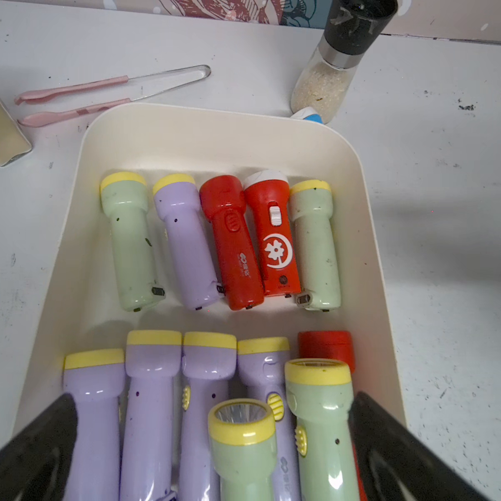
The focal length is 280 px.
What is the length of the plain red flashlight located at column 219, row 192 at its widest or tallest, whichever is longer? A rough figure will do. close to 12 centimetres
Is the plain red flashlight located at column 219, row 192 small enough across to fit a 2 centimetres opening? no
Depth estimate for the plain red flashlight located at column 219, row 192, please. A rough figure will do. Looks like 27 centimetres.
